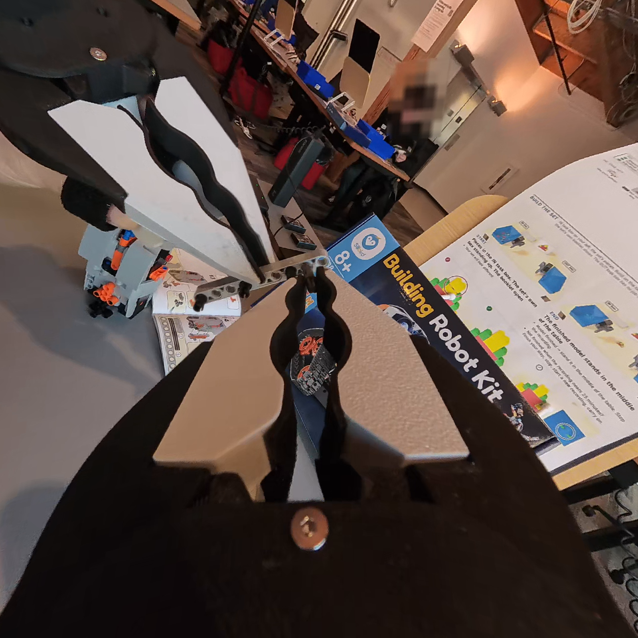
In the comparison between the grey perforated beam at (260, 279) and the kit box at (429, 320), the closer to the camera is the grey perforated beam.
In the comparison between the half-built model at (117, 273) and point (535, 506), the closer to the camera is point (535, 506).
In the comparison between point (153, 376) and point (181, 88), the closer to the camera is point (181, 88).
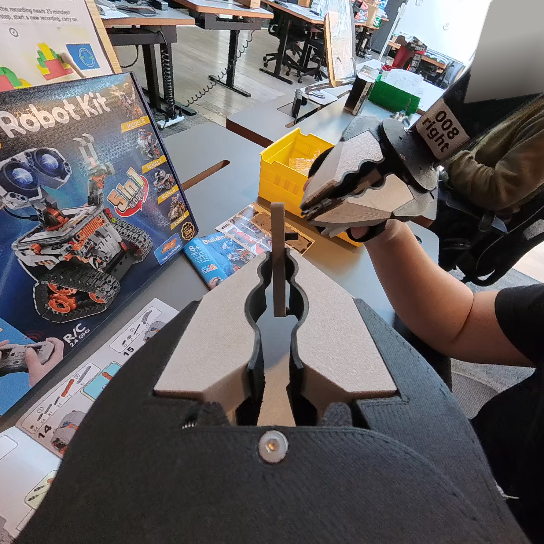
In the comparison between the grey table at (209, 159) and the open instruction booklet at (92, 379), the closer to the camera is the open instruction booklet.
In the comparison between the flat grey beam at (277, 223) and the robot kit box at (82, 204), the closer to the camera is the flat grey beam.
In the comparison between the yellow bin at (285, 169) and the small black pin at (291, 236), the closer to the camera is the small black pin.
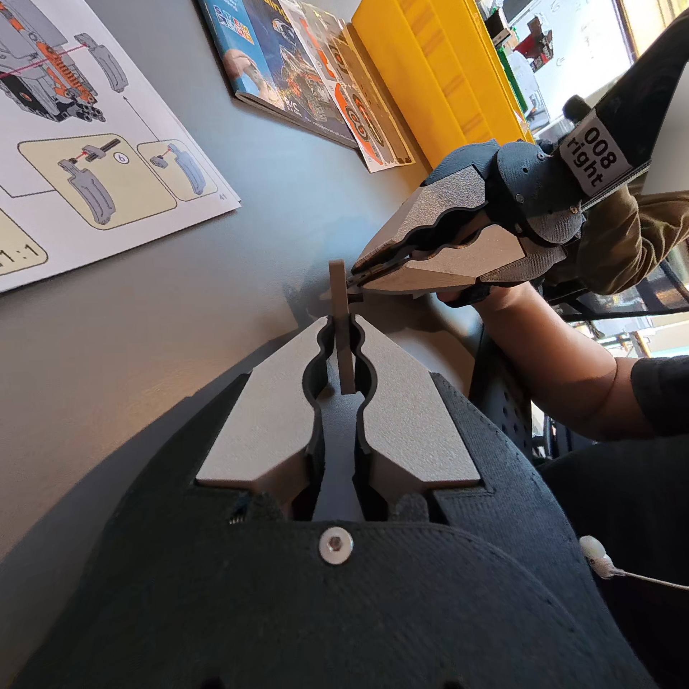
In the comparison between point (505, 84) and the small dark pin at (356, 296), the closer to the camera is the small dark pin at (356, 296).
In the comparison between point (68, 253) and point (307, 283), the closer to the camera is point (68, 253).
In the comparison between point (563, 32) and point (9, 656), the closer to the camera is point (9, 656).
